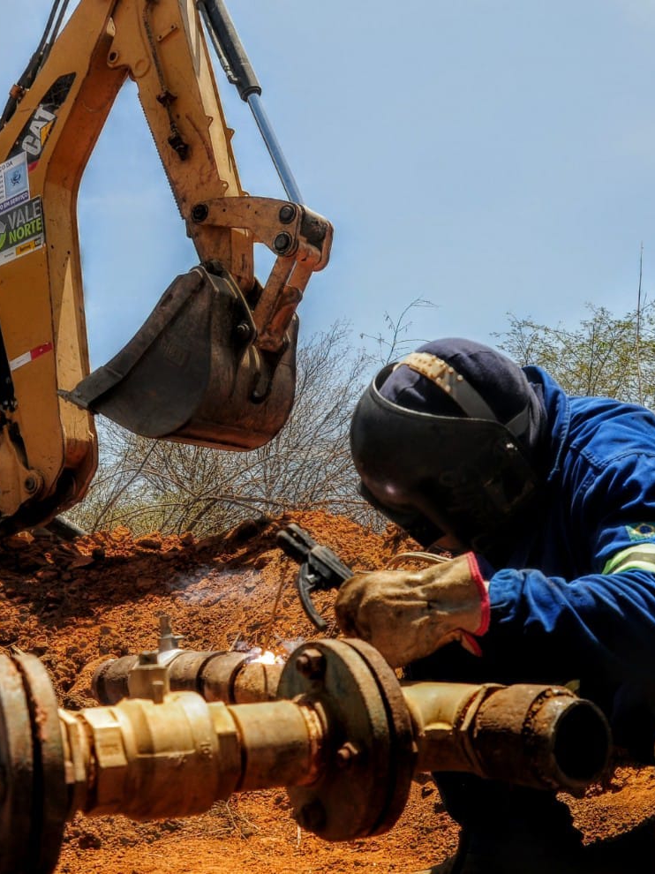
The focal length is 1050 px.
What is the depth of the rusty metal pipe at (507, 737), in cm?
178.8
